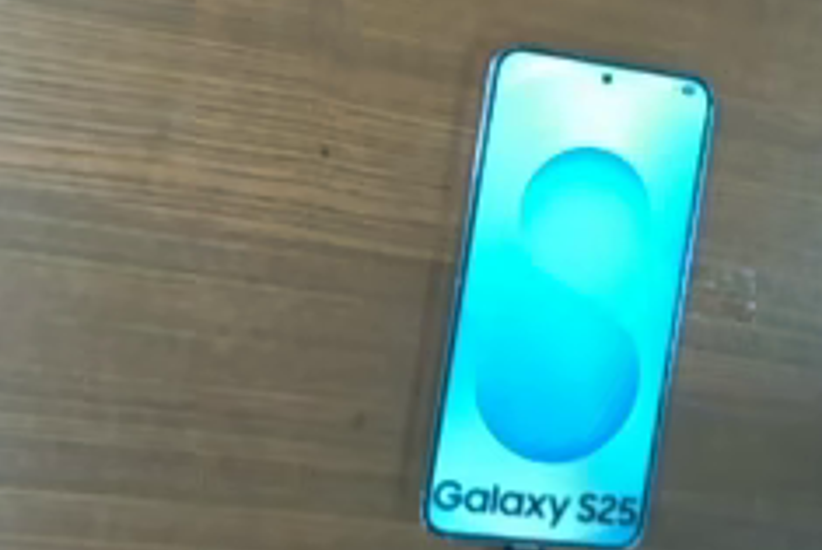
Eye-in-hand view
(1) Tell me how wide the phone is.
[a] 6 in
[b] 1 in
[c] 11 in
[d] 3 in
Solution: d
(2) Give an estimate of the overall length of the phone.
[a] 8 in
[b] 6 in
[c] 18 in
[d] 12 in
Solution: b
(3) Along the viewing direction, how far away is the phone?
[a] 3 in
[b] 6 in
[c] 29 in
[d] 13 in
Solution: d
